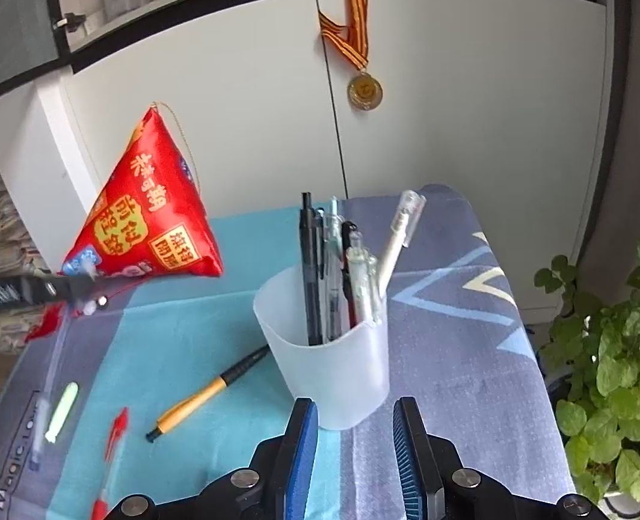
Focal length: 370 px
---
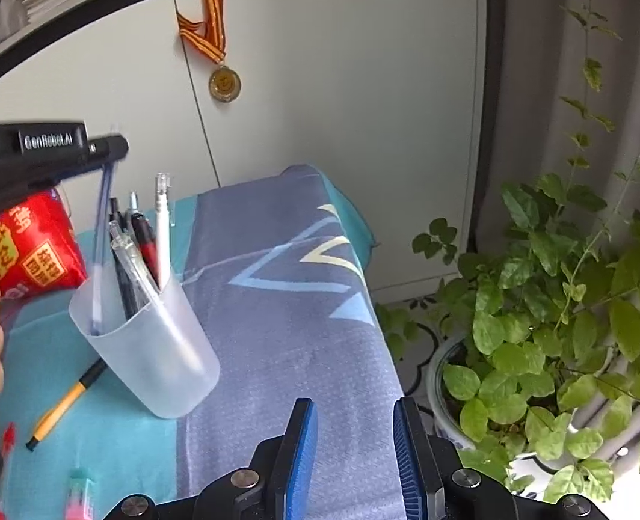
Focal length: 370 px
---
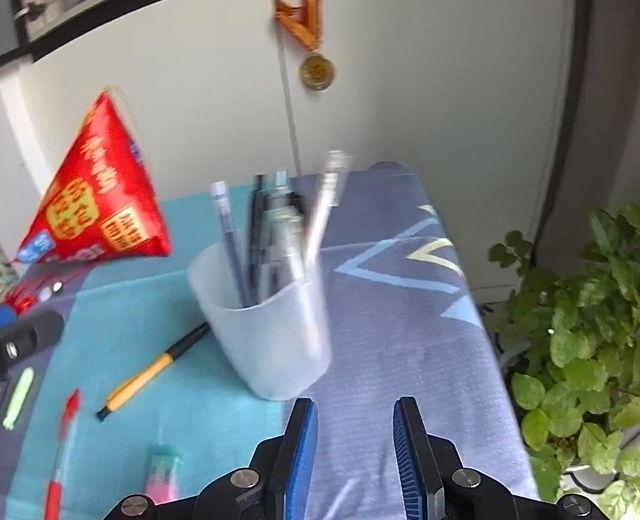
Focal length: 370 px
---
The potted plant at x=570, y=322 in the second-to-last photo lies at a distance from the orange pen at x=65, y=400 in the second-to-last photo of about 560 millimetres.
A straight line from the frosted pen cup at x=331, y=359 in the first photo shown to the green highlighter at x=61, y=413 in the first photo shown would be 292 millimetres long.
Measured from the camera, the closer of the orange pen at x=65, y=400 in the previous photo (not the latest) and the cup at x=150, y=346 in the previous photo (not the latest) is the cup.
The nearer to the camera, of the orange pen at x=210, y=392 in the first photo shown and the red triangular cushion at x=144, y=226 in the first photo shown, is the orange pen.
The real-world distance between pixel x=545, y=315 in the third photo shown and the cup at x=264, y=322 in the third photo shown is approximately 432 millimetres.
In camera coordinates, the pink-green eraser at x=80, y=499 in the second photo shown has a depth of 172 millimetres.
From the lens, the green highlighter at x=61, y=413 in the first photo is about 276 millimetres away.
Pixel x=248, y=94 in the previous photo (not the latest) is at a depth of 600 millimetres.
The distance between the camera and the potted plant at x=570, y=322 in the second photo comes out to 391 millimetres.
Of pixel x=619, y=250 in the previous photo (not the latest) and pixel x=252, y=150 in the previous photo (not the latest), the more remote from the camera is pixel x=252, y=150 in the previous photo (not the latest).
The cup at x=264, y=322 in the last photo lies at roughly 190 millimetres from the camera.
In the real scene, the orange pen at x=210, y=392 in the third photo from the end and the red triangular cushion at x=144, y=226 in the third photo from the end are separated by 199 millimetres, point to point.
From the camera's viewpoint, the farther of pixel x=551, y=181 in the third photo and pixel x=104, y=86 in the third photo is pixel x=551, y=181 in the third photo.
